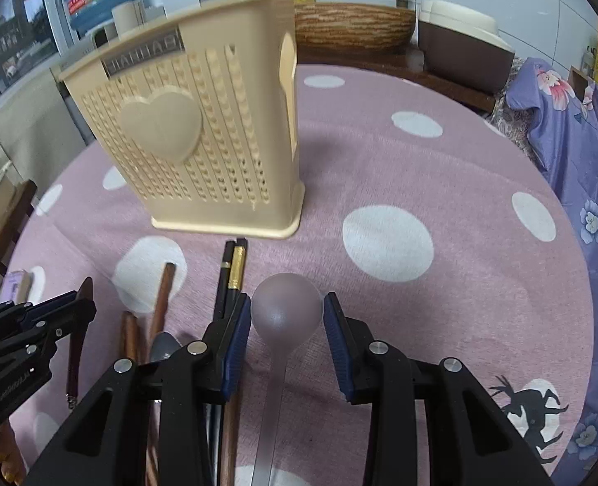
Q: what depth is the surface at (319, 363) at
In centimeters, please. No need to be exact. Use a full sentence.
A: From where the picture was taken, the surface at (319, 363) is about 13 centimeters away.
Q: camera distance: the surface at (176, 277) less than the surface at (319, 86)? (Y/N)
A: Y
Q: Can you tell me whether the surface at (126, 237) or the surface at (87, 169) is closer to the camera? Use a full sentence.
A: From the camera's viewpoint, the closer of the surface at (126, 237) and the surface at (87, 169) is the surface at (126, 237).
Q: Which is at less depth: the surface at (108, 289) or the surface at (395, 46)? Use a full sentence.
A: In the depth comparison of the surface at (108, 289) and the surface at (395, 46), the closer one is the surface at (108, 289).
